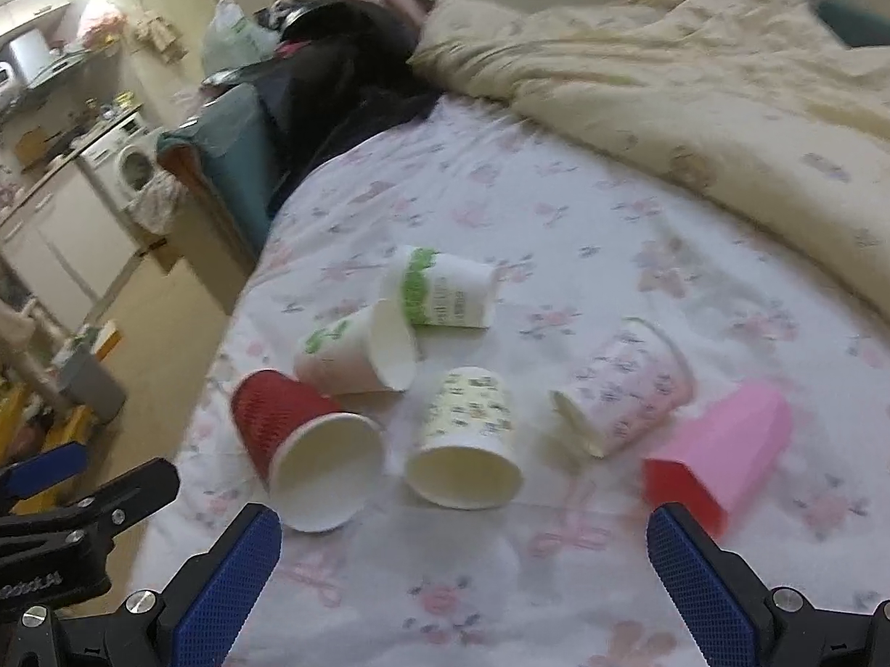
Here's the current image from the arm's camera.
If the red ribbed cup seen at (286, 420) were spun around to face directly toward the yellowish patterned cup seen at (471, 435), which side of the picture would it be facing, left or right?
right

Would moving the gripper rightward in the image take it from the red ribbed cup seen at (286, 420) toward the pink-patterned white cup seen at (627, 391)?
yes

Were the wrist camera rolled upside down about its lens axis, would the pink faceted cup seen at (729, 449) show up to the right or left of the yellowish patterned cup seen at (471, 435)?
left

